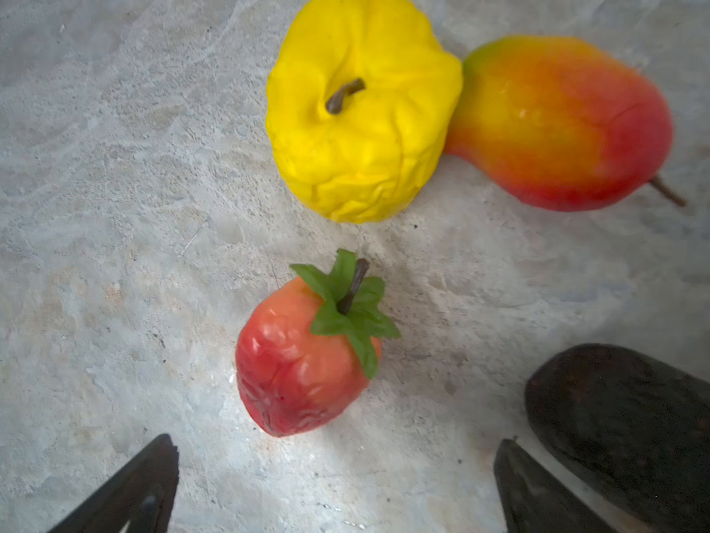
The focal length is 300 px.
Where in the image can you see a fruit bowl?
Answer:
I can't answer that: there isn't a fruit bowl in the photo.
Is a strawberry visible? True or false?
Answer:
True.
